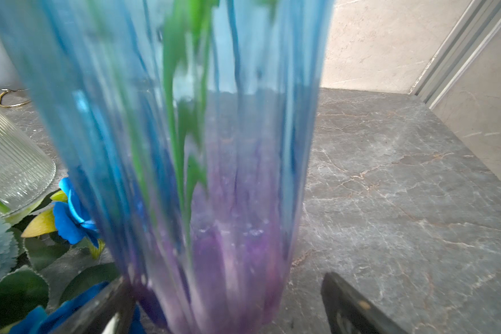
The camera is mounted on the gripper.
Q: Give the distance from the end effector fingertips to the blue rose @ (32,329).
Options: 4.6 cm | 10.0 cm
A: 10.0 cm
